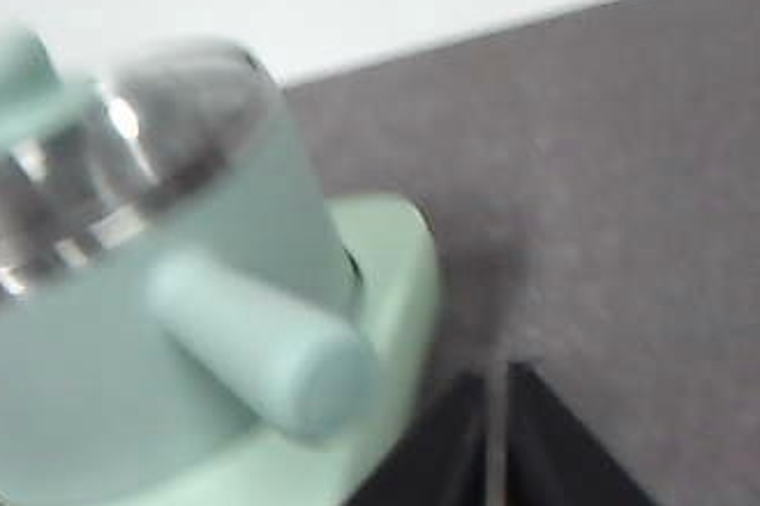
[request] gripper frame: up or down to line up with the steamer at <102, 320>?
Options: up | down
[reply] down
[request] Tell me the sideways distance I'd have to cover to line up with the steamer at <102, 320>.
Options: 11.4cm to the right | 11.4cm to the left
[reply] 11.4cm to the left
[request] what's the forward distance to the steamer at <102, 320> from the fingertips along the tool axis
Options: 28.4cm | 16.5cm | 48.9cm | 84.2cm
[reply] 16.5cm
